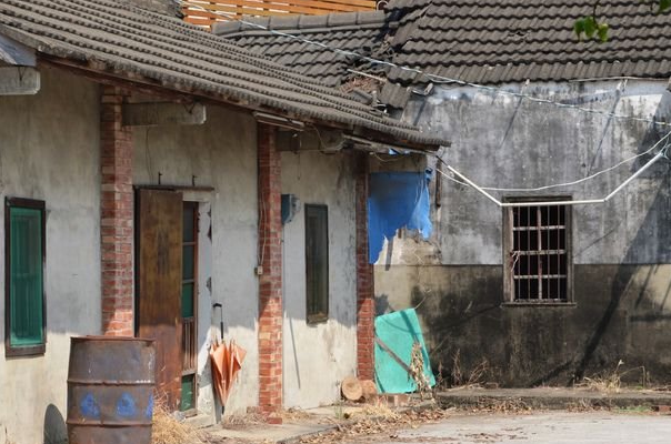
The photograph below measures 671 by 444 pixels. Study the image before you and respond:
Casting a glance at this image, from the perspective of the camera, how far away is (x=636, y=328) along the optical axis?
1948cm

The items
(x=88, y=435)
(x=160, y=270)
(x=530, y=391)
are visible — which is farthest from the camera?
(x=530, y=391)

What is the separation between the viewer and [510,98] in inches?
786

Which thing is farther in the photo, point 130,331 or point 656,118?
point 656,118

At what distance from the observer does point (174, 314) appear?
1458 cm

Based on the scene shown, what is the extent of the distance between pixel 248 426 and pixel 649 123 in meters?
6.90

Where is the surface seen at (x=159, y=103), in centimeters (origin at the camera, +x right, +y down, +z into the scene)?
(-147, -99, 1320)

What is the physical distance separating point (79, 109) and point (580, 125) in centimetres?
860

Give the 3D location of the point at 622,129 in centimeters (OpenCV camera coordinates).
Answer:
(355, -115, 1954)

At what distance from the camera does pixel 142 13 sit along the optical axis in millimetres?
17786

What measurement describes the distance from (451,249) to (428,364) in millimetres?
1515

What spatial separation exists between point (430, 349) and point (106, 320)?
25.4ft

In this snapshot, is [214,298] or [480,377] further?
[480,377]

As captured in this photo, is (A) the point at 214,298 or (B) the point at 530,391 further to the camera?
(B) the point at 530,391

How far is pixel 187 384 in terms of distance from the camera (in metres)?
14.9

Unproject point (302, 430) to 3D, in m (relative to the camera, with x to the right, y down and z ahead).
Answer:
(-0.32, 2.03, 15.42)

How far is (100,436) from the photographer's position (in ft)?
38.4

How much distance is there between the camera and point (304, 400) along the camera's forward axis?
57.1ft

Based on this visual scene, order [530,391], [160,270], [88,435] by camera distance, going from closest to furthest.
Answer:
[88,435] → [160,270] → [530,391]

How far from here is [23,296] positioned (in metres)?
12.0

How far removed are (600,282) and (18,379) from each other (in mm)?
9630

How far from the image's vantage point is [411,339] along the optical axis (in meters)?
19.9

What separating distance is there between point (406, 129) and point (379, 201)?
4.83 feet
